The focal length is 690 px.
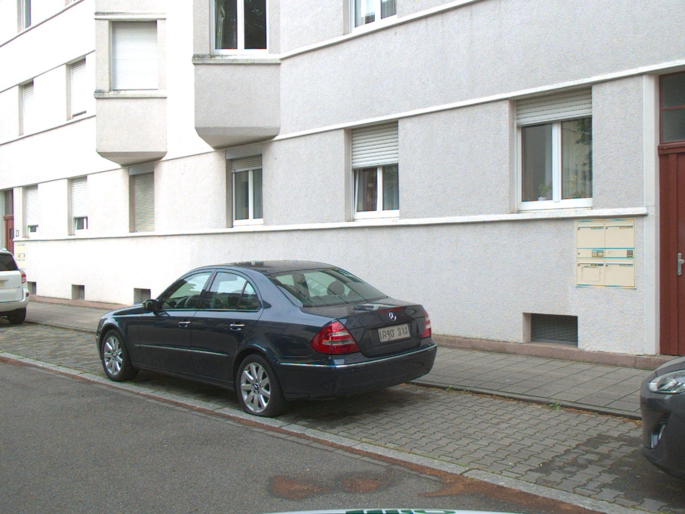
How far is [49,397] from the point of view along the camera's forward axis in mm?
8008

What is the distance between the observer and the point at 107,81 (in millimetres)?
15685

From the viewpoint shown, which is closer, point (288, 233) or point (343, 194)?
point (343, 194)

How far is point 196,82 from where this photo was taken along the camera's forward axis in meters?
12.9

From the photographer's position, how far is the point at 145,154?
1569cm

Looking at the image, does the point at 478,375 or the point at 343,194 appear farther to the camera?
the point at 343,194

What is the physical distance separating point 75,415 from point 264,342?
2.12 metres

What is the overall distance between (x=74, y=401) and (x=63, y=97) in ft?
47.7

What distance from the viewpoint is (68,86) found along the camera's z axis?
19846 mm

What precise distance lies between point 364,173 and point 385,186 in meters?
0.80

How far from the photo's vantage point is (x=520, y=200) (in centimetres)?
951

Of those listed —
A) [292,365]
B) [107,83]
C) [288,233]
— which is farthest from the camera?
[107,83]

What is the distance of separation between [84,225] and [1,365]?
9.60 m

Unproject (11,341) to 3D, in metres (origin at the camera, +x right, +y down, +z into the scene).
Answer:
(-6.27, 1.53, 13.32)

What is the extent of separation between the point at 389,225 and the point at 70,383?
5075 millimetres

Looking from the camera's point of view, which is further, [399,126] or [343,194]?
[343,194]

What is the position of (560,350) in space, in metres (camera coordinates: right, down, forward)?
(2.83, 1.15, 8.88)

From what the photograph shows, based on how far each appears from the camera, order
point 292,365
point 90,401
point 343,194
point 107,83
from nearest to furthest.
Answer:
point 292,365 → point 90,401 → point 343,194 → point 107,83

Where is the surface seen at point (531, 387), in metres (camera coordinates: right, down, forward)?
(2.05, 1.35, 7.43)

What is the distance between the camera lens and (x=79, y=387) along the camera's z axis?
8.63m

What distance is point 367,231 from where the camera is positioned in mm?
11367

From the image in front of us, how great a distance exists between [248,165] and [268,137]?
1.01 meters

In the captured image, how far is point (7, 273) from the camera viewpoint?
15.4 meters
